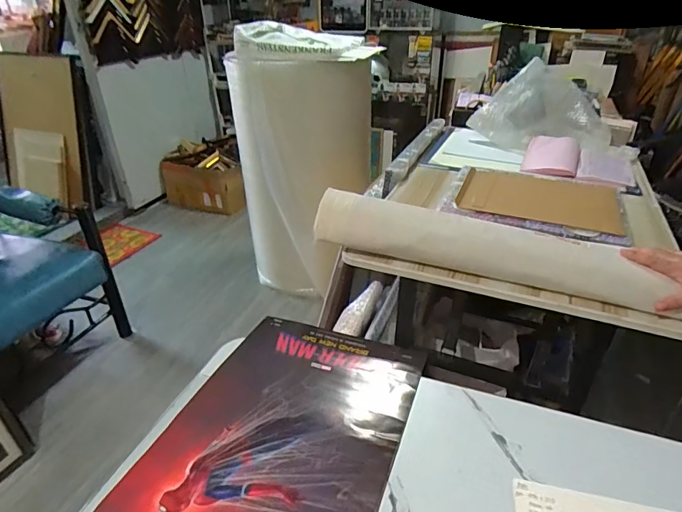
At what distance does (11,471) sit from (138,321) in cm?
70.8

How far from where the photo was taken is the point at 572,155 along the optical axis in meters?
1.231

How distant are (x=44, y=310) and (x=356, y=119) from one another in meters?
1.259

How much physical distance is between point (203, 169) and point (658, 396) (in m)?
2.467

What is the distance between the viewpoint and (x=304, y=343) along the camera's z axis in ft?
2.455

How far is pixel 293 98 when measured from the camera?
1563 mm

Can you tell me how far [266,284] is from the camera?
6.715 feet

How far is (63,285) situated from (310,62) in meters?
1.117

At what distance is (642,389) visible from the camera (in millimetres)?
1494

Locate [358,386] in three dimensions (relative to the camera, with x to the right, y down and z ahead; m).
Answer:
(0.027, 0.199, 0.670)

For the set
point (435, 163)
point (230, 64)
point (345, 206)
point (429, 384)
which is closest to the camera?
point (429, 384)

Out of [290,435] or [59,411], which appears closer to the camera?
[290,435]

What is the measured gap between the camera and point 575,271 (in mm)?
691

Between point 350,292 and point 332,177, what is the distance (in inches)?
24.79

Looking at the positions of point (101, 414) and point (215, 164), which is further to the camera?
point (215, 164)

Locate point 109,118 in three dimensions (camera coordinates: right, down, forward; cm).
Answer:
(-134.2, -79.7, 255.7)

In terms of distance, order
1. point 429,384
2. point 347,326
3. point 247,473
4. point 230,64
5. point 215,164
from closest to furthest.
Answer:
point 247,473 → point 429,384 → point 347,326 → point 230,64 → point 215,164

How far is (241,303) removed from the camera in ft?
6.214

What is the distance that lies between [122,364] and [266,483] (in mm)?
1267

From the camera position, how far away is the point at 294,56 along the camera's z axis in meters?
1.504

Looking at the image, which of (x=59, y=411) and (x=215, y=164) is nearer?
(x=59, y=411)

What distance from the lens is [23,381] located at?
1.404 metres

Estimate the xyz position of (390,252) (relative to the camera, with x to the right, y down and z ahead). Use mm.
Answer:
(87, -6, 781)
